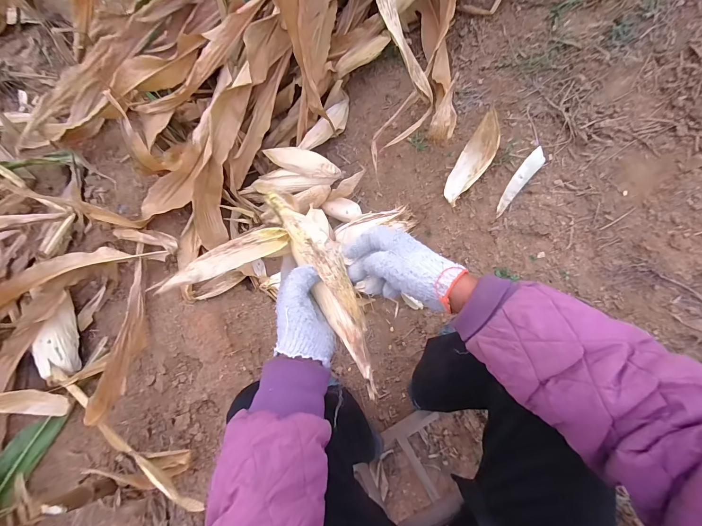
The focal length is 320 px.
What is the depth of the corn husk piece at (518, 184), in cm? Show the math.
Edge pixels: (543, 151), (496, 207)
Real span ≈ 15.5 cm
Span in pixels = √((543 - 496)² + (207 - 151)²) = 73 px
Depth = focal length × real span / span in pixels = 320 × 15.5 / 73 = 67.9 cm
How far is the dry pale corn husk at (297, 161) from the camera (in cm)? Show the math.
Edge pixels: (262, 152), (341, 172)
Real span ≈ 21.9 cm
Span in pixels = √((341 - 262)² + (172 - 152)²) = 81 px
Depth = focal length × real span / span in pixels = 320 × 21.9 / 81 = 86.5 cm
